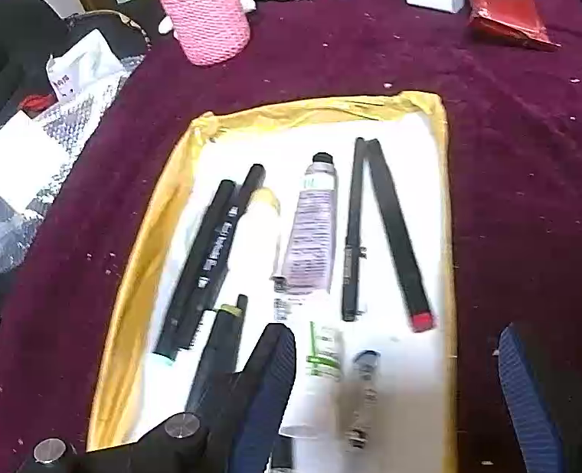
depth to the spot at pixel (469, 406)	22.0 centimetres
distance from camera to the spot at pixel (116, 229)	37.9 centimetres
range to the spot at pixel (491, 460)	20.0 centimetres
